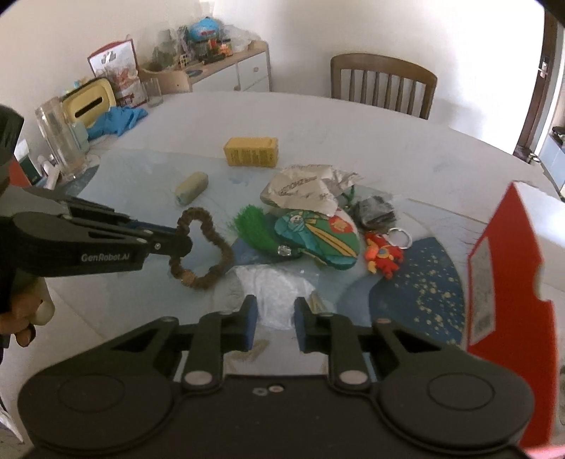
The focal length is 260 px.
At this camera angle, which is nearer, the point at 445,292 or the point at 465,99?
the point at 445,292

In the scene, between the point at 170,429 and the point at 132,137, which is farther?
the point at 132,137

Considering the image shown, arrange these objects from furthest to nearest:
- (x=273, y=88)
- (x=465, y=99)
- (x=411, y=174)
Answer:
(x=273, y=88), (x=465, y=99), (x=411, y=174)

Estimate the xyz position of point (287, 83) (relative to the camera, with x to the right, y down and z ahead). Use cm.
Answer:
(5.2, -77.6, 113.1)

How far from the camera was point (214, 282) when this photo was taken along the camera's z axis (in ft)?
0.795

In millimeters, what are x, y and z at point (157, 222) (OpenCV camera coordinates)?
(-149, -22, 303)

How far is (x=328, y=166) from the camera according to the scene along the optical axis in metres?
0.272

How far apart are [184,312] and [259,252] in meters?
0.093

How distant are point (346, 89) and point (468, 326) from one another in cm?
109.1

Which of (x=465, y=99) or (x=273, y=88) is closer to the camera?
(x=465, y=99)

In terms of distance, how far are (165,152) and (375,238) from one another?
14.87 inches

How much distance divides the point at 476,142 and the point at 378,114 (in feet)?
0.737

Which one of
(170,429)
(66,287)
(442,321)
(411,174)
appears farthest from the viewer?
(411,174)

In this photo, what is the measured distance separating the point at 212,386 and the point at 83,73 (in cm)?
102.6

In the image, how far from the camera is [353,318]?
0.210 m

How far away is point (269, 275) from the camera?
0.535ft

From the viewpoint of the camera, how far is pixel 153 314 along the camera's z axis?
223 mm

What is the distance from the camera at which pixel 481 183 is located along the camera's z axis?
317mm

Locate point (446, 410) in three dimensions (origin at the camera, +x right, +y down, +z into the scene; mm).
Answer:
(36, 36, 38)

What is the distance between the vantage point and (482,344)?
0.495ft

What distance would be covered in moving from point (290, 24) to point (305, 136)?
0.936 m

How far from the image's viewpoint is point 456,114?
35.27 inches

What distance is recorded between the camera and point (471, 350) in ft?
0.541
